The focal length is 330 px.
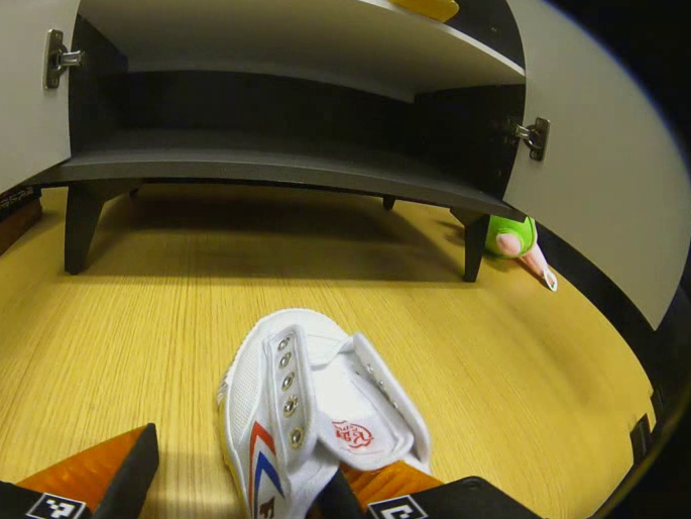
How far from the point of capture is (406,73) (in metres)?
0.406

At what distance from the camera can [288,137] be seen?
39.1cm

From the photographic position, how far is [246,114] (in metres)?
0.421

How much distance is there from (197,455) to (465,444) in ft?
0.572

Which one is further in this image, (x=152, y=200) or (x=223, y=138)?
(x=152, y=200)

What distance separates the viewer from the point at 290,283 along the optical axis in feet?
0.963

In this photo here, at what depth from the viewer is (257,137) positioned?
0.351 m

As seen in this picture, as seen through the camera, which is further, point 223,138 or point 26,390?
point 223,138

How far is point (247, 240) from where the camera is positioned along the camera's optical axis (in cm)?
34.8

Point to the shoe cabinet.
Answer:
(283, 169)

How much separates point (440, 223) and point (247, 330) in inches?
17.89

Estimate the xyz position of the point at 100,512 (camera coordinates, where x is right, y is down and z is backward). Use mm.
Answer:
(-61, 83, -43)

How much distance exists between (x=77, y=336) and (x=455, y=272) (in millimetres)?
416

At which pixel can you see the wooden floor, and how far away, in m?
(122, 330), 0.185 m

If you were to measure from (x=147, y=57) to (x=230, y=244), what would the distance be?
342 millimetres

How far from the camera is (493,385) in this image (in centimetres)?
23.9

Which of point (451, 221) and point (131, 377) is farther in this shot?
point (451, 221)

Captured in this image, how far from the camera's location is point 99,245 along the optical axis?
0.270m

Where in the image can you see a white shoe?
[319, 401]

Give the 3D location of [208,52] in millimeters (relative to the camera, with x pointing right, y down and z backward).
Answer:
(-154, -340, -337)
